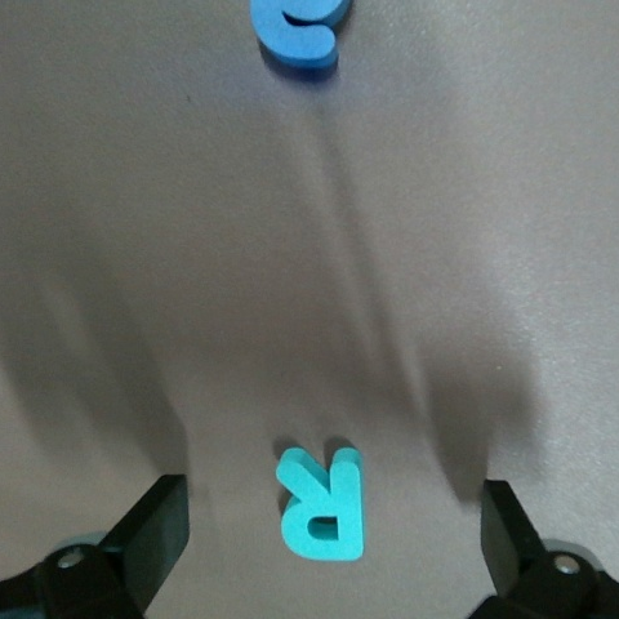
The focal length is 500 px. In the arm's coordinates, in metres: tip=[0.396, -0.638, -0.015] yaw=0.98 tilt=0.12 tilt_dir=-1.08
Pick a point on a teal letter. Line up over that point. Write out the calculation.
Teal letter: pixel (321, 522)
Spot straight below the gripper: (336, 504)
Gap right in the picture ≈ -0.003 m
Gap up in the picture ≈ 0.001 m
Picture right, in the arm's axes = (cos(yaw), sin(yaw)) = (cos(0.98), sin(0.98)) = (0.557, 0.830)
Picture up, in the arm's axes = (-sin(yaw), cos(yaw)) = (-0.830, 0.557)
Move = gap right * picture right + gap up * picture up = -0.003 * (0.557, 0.830) + 0.001 * (-0.830, 0.557) = (-0.003, -0.002) m
Goal = tip + move = (0.396, -0.638) + (-0.003, -0.002) = (0.393, -0.640) m
Length of the move = sqrt((-0.003)^2 + (-0.002)^2) = 0.004 m
Already lined up (within 0.02 m)? 0.004 < 0.02, so yes
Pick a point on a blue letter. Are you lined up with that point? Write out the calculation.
Blue letter: pixel (293, 29)
Spot straight below the gripper: (336, 504)
Gap right in the picture ≈ -0.004 m
Gap up in the picture ≈ 0.138 m
Picture right, in the arm's axes = (cos(yaw), sin(yaw)) = (cos(0.98), sin(0.98)) = (0.557, 0.830)
Picture up, in the arm's axes = (-sin(yaw), cos(yaw)) = (-0.830, 0.557)
Move = gap right * picture right + gap up * picture up = -0.004 * (0.557, 0.830) + 0.138 * (-0.830, 0.557) = (-0.117, 0.074) m
Goal = tip + move = (0.396, -0.638) + (-0.117, 0.074) = (0.279, -0.564) m
Length of the move = sqrt((-0.117)^2 + 0.074^2) = 0.138 m
Lined up (within 0.02 m)? 0.138 >= 0.02, so no
